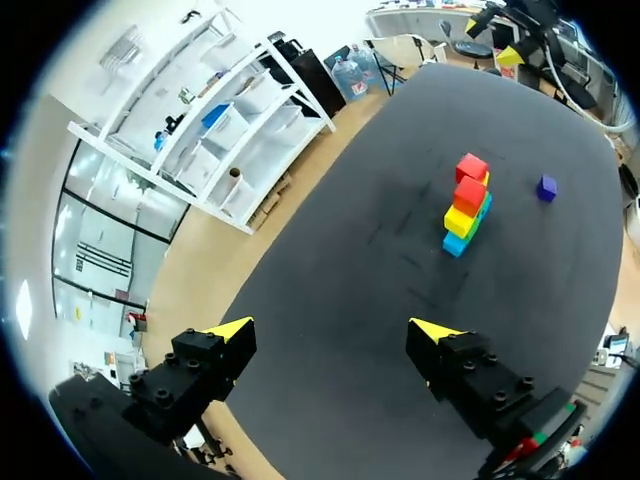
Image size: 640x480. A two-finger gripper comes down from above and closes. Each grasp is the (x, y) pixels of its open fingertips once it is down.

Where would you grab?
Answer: [[450, 191], [490, 205]]

